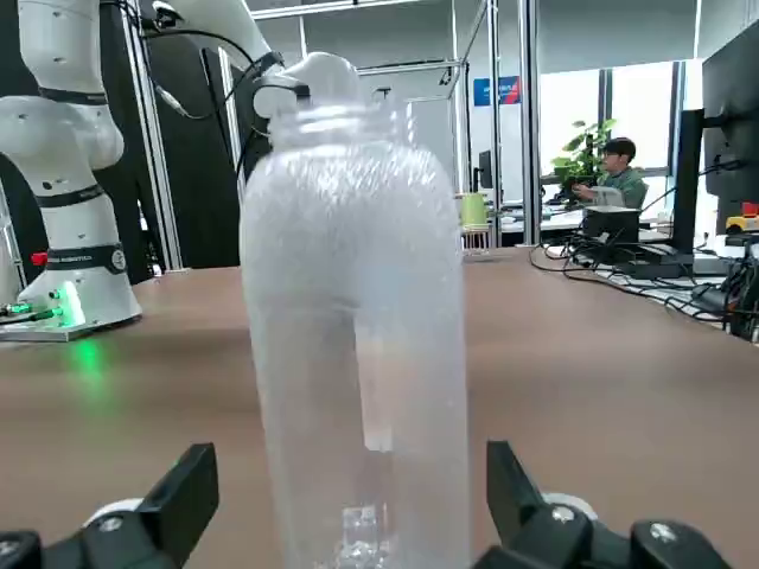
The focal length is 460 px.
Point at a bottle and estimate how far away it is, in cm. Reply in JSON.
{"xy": [355, 343], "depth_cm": 16.4}
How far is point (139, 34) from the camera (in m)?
1.310
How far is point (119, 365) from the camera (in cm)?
63.3
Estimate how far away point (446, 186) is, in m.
0.177
